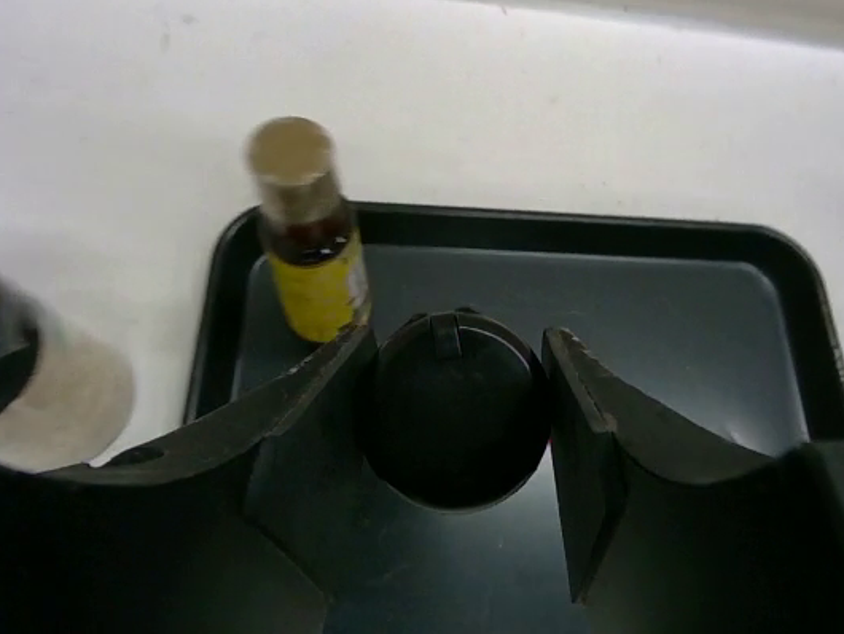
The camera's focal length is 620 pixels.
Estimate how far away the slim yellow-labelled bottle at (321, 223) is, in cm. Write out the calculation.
Actual size: about 3.6 cm
Opposite edges: (263, 241), (355, 213)
Size in pixels = sqrt((355 - 263)^2 + (241 - 213)^2) = 96 px
Depth = focal length * actual size / size in pixels = 620 * 3.6 / 96 = 23.2 cm
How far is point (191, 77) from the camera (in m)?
0.387
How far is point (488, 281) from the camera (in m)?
0.356
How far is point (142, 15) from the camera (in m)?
0.401
